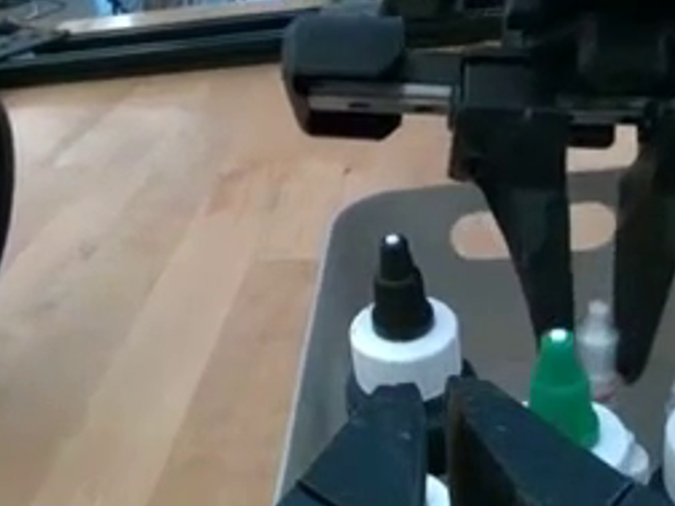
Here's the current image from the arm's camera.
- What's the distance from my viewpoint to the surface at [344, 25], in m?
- Around 0.237m
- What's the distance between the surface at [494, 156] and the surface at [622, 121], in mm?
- Around 40mm
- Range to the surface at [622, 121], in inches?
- Around 9.6in
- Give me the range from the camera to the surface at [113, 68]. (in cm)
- Around 72.6cm
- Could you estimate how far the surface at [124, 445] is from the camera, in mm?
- Around 342mm
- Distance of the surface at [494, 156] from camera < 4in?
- No
